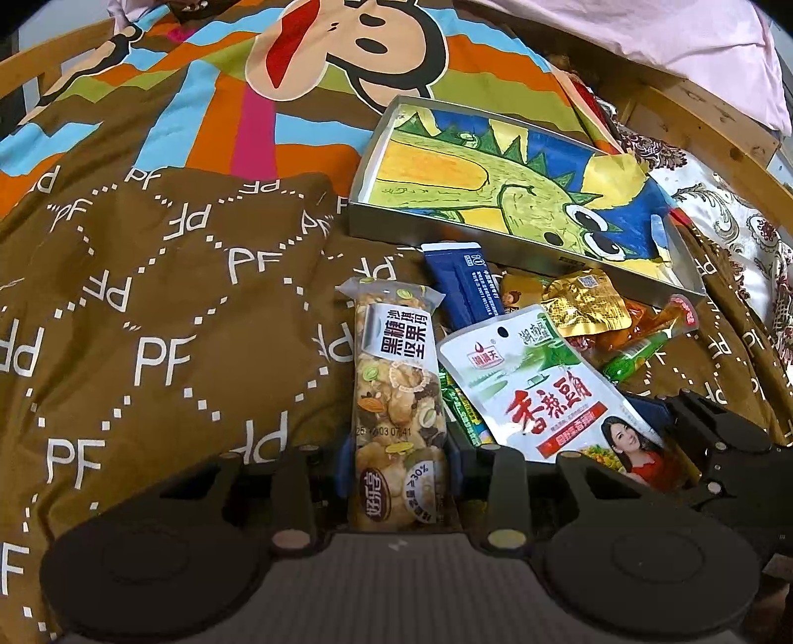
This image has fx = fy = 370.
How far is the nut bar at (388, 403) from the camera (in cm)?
13.7
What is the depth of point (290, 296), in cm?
18.0
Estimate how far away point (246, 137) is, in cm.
28.7
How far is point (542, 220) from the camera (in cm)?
33.3
